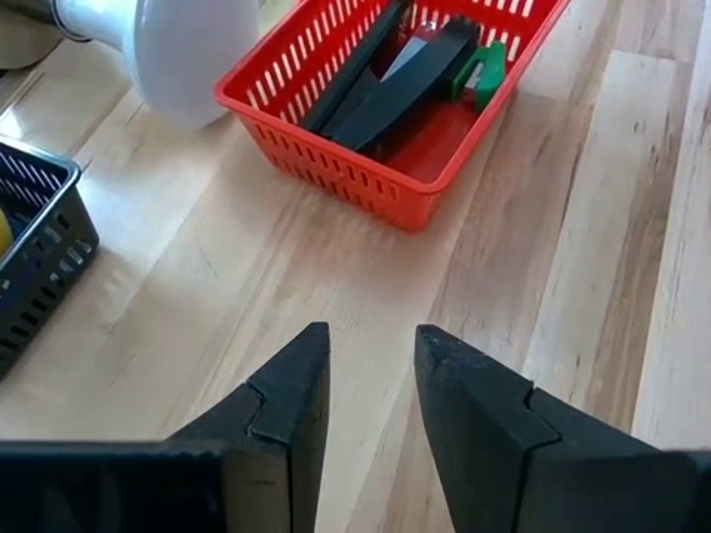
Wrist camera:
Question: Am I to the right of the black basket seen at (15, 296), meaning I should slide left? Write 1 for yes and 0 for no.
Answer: 1

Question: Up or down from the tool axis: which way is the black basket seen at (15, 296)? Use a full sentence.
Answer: In the gripper's own frame, pointing straight at the black basket seen at (15, 296) requires the gripper to move down.

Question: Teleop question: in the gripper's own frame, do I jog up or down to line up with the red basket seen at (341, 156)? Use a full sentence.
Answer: In the gripper frame, the vertical direction toward the red basket seen at (341, 156) is up.

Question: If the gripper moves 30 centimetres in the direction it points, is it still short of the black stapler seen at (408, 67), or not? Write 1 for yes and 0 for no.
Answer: 0

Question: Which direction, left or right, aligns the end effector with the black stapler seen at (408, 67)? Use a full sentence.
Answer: With respect to the fingers, the black stapler seen at (408, 67) is located on the right.

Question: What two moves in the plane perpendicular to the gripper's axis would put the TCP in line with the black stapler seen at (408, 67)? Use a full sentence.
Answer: To center the black stapler seen at (408, 67) on the tool axis, the gripper moves 3.2 centimetres to the right and 7.0 centimetres up.

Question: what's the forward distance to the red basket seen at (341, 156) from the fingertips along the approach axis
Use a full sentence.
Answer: The red basket seen at (341, 156) lies ahead of the gripper tips, along the gripper axis, by 11.4 centimetres.

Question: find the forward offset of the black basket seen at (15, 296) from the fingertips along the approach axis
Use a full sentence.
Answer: The fingertips would draw level with the black basket seen at (15, 296) after a forward move of 9.2 centimetres.

